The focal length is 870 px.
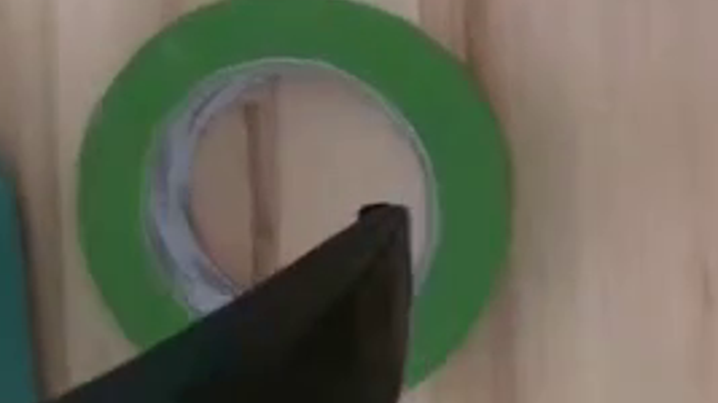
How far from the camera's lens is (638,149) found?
0.245 m

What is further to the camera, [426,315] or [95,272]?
[95,272]

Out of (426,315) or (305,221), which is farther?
(305,221)

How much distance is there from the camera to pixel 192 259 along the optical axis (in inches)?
10.84

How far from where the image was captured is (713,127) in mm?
239

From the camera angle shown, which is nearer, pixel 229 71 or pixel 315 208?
pixel 229 71

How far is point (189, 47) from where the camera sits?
0.248 m

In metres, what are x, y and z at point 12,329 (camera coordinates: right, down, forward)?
(-0.096, 0.035, 0.277)

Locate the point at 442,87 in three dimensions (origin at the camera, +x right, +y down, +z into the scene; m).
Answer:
(0.023, -0.031, 0.234)

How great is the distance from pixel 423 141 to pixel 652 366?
0.097 metres

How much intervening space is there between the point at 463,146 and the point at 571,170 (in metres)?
0.038

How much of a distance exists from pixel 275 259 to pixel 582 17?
11.7 centimetres

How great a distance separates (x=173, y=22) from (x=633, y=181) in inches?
5.38

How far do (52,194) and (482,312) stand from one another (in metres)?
0.136

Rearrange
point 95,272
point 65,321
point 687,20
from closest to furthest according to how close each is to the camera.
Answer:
point 687,20, point 95,272, point 65,321

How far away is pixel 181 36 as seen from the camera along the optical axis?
248 mm

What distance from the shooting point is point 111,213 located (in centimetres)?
26.1

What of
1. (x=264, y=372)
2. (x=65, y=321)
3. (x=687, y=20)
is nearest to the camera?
(x=264, y=372)

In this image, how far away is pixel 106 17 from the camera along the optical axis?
0.278 m

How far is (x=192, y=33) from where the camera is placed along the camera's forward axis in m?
0.247

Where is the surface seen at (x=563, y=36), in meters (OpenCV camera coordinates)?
(0.059, -0.048, 0.245)

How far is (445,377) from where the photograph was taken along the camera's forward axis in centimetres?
27.0
